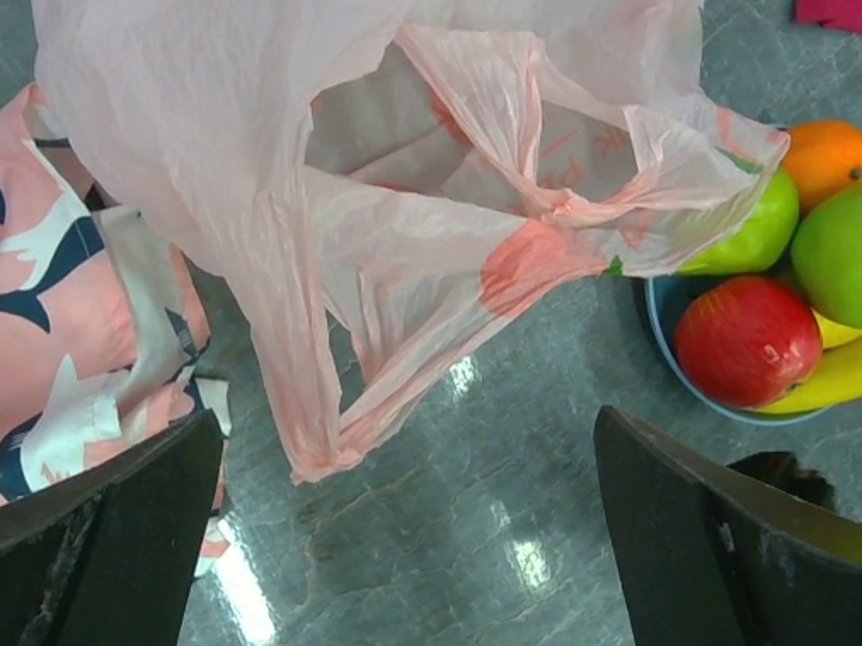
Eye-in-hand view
Which direction, right or left, would you tug the blue plate at [670, 295] to get it nearer the middle of the image? Answer: Left
Would a gripper nudging the yellow banana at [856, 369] straight to the image's closest side edge push it right or left? Answer: Right
Turned upside down by a half turn, would the image show the yellow banana in its right half? Answer: No
